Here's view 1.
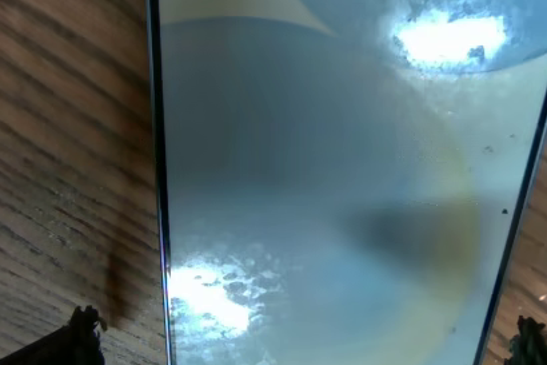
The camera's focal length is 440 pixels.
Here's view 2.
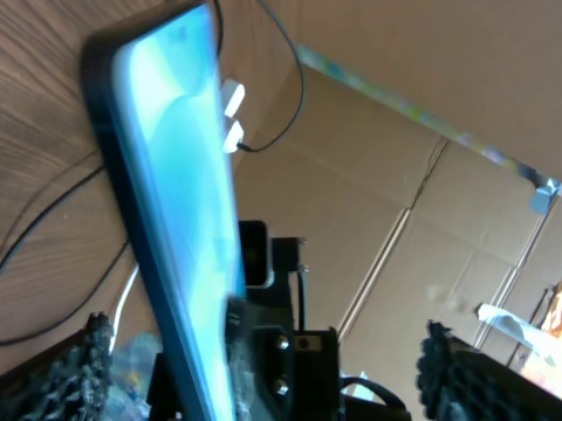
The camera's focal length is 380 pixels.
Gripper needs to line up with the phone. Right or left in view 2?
Left
